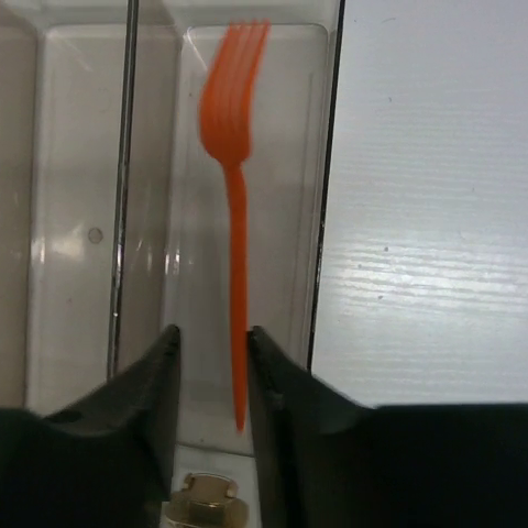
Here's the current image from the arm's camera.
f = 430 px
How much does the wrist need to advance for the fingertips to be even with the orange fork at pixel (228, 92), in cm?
12.4
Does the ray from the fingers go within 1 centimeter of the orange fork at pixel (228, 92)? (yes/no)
no
